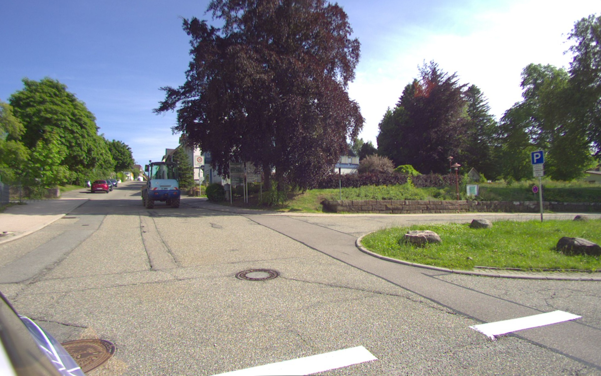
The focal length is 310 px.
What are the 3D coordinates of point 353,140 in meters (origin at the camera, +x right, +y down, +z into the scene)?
(4.05, -3.12, 21.78)

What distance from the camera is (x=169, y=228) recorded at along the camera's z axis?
1030 centimetres

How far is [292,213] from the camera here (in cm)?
1671

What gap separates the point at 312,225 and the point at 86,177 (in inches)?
2284

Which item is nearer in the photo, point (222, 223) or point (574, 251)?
point (574, 251)

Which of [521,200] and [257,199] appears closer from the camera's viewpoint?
[257,199]

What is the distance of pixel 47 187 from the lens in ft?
79.8

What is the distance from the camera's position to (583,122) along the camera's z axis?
105 feet

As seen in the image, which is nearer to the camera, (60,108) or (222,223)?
(222,223)

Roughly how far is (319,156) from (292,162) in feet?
5.49

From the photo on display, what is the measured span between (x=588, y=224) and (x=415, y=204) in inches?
404

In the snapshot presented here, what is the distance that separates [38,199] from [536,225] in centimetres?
2722

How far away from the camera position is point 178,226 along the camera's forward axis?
35.8ft

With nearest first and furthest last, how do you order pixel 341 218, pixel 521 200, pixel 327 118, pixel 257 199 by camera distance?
pixel 341 218
pixel 327 118
pixel 257 199
pixel 521 200

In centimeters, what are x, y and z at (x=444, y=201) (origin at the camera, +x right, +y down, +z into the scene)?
(1037, 99, 2183)

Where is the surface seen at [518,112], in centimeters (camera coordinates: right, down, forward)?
(4163, -1342, 5839)

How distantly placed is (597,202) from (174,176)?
3794 centimetres

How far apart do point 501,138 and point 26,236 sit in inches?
2841

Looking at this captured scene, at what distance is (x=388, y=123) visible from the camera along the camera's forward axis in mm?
66420

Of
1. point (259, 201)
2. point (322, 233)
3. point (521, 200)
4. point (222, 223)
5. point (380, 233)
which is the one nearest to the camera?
point (380, 233)

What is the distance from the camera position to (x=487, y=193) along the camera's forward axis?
25526mm

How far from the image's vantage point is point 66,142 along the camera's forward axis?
1197 inches

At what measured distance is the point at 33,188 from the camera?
2379 cm
